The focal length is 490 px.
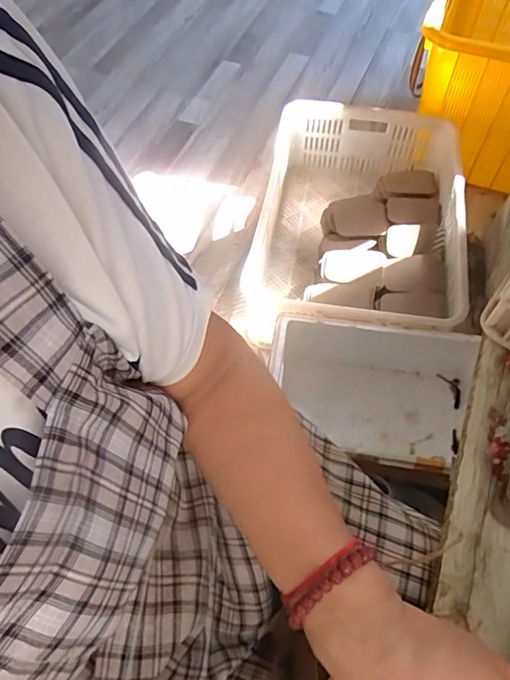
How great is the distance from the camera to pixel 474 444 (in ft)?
1.484

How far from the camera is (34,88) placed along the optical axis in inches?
6.87

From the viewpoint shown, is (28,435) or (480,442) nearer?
(28,435)

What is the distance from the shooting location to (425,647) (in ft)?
0.828

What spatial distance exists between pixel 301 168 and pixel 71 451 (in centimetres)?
142.2

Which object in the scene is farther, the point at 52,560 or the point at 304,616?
the point at 304,616

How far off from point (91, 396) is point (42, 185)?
0.089m

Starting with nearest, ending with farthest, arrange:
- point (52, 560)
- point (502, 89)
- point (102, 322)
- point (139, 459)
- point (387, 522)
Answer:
point (52, 560)
point (102, 322)
point (139, 459)
point (387, 522)
point (502, 89)

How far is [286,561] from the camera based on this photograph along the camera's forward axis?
29.3 cm

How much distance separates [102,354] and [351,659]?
0.686ft

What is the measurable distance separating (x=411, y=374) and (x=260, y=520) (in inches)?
32.40

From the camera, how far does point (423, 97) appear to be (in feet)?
4.430

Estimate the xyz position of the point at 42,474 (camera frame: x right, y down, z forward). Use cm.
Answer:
(-8.3, 5.3, 19.1)

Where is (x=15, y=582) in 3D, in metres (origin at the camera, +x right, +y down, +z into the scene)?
(-0.091, 0.092, 0.185)

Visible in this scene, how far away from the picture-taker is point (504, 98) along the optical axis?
1204 mm

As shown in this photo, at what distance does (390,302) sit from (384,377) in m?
0.164

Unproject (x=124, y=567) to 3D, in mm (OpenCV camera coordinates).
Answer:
(-66, 116, 248)

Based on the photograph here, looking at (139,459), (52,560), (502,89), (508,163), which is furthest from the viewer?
(508,163)

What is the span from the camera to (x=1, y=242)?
174 mm

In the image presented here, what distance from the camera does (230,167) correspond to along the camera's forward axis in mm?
1552

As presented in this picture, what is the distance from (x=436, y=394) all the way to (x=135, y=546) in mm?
893

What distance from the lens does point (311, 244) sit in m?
1.289

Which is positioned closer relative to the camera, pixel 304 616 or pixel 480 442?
pixel 304 616
